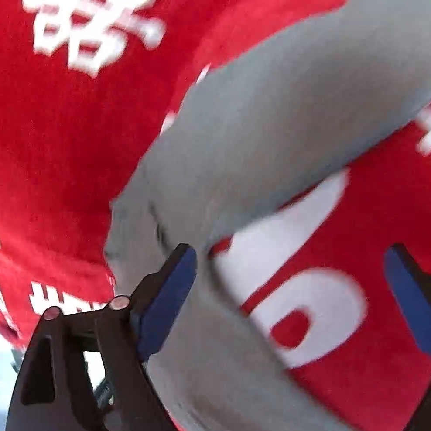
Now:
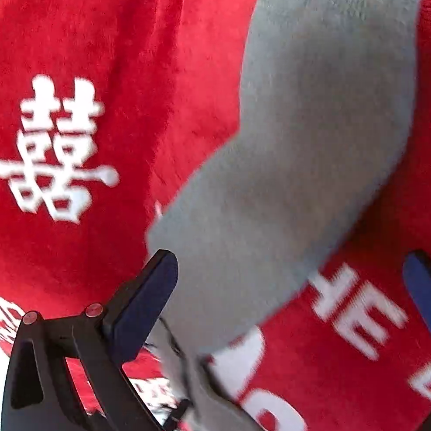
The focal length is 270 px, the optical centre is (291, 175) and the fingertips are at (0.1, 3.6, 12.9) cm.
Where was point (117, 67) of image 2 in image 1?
out of view
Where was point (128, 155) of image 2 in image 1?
[184, 17]
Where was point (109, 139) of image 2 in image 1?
out of view
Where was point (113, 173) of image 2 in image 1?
[160, 31]
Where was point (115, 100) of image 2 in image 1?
out of view
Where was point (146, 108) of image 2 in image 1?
out of view
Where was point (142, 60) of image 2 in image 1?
out of view
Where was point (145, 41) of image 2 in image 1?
out of view
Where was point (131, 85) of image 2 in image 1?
out of view
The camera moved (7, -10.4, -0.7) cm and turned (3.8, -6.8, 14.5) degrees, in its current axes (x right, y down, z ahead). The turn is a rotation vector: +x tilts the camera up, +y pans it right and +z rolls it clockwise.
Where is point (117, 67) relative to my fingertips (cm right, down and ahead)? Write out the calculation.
Match in image 1: out of view, so can't triangulate
Estimated depth: about 23.3 cm
Right of the camera: about -19.2 cm
Down from the camera: about -11.8 cm
From the fingertips = (right, down, depth) - fingertips = (-19.2, -11.8, 23.3) - (0.1, 3.6, 12.9) = (-19.3, -15.4, 10.4) cm
Is that point where the fingertips would close? no
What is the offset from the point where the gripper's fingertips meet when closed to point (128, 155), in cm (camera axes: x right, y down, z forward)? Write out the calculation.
Match in image 1: (184, 17)
Lens distortion: too large to triangulate
Estimated depth: about 28.0 cm
Right of the camera: about -19.7 cm
Down from the camera: about -2.4 cm
From the fingertips = (right, down, depth) - fingertips = (-19.7, -2.4, 28.0) - (0.1, 3.6, 12.9) = (-19.8, -6.0, 15.1) cm
Is that point where the fingertips would close? no
